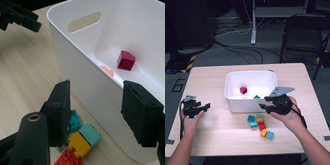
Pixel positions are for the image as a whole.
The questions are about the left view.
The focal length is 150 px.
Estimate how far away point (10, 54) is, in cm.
38.0
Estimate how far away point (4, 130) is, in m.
0.262
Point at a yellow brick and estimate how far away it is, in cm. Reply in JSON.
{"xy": [79, 144], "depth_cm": 21.9}
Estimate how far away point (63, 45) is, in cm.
20.6
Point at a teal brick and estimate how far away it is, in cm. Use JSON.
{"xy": [90, 134], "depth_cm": 23.0}
